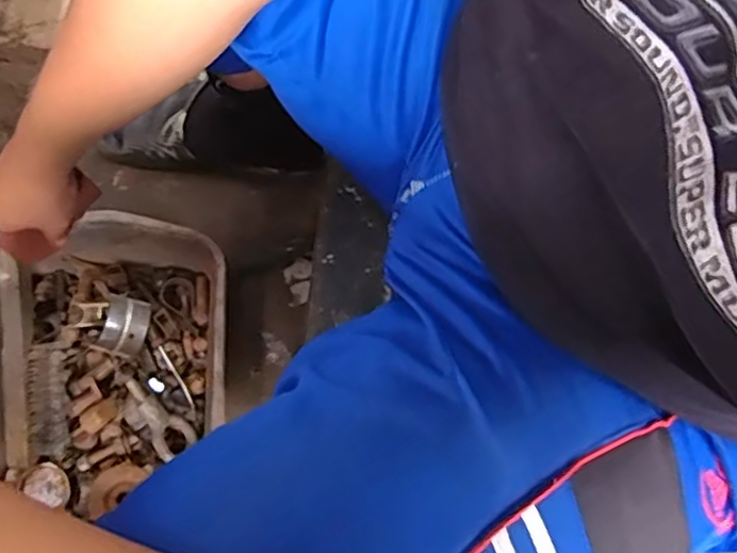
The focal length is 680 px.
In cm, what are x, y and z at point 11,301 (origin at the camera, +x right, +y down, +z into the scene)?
(-36.1, 2.5, 65.2)

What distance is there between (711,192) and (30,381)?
0.63 meters

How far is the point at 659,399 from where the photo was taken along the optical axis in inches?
14.39

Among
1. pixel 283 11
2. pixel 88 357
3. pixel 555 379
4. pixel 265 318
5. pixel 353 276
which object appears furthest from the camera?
pixel 265 318

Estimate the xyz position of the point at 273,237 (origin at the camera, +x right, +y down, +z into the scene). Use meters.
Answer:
(-0.120, -0.049, 0.839)

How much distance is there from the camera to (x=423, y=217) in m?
0.47

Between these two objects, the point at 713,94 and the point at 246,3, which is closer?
the point at 713,94

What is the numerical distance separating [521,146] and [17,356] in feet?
1.82

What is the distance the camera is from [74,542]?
0.680 feet

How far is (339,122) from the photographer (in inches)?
19.69

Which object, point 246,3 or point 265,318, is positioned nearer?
point 246,3

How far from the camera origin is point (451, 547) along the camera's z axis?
0.28m

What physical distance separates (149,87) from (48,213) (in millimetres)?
176

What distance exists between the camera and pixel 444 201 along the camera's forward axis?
1.512 feet

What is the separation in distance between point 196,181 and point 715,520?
25.86 inches

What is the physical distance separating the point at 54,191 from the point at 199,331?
0.887 feet

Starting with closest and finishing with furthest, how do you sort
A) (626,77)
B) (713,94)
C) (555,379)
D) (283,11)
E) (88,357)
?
(713,94)
(626,77)
(555,379)
(283,11)
(88,357)

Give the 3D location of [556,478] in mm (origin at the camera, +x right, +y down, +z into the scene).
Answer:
(83, 90, 319)

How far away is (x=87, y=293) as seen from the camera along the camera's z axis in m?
0.73

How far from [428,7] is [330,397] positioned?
0.832 ft

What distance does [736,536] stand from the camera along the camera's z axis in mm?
392

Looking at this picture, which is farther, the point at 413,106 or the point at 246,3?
the point at 413,106

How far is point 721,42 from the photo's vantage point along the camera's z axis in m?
0.23
